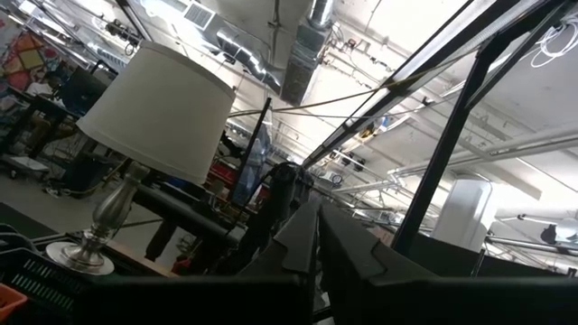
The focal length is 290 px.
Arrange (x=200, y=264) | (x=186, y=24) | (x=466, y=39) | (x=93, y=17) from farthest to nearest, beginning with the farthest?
1. (x=93, y=17)
2. (x=186, y=24)
3. (x=466, y=39)
4. (x=200, y=264)

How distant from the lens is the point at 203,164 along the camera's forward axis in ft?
1.985

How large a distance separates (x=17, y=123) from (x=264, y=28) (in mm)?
3216

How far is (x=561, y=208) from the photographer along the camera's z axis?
322.5 centimetres

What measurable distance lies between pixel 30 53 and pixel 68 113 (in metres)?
1.890

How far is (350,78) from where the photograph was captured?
3260 millimetres

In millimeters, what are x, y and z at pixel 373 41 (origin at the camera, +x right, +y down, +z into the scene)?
(758, -1142, 2699)

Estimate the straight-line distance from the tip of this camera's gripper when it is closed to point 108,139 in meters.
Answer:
0.502

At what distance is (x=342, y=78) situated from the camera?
131.63 inches

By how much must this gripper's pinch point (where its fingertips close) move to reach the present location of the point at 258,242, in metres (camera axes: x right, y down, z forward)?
(-0.086, 0.159, 0.566)

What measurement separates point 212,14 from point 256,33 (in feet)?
1.806

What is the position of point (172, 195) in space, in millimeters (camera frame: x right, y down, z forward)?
(-500, 127, 1230)

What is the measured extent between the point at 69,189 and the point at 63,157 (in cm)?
57.7

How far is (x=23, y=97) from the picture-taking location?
3.564 meters

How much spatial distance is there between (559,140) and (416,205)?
7.222 ft

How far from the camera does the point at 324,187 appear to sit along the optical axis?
505.8 cm

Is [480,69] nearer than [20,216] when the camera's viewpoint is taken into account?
Yes

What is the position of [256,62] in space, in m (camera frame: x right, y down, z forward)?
(-0.435, -1.288, 3.673)

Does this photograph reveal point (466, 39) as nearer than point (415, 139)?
Yes

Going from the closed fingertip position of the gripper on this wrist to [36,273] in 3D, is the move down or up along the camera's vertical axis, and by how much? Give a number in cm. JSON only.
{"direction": "down", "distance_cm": 15.3}

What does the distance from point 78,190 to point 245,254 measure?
4.179 m

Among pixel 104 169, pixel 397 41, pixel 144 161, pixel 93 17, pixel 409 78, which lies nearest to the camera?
pixel 144 161

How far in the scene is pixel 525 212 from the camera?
360.5cm

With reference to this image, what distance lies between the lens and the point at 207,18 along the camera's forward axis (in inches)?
135.81

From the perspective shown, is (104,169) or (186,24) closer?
(186,24)

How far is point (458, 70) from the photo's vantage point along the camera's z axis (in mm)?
2369

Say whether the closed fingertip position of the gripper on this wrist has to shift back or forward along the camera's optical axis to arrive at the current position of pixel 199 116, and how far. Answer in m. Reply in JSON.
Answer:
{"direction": "forward", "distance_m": 0.455}
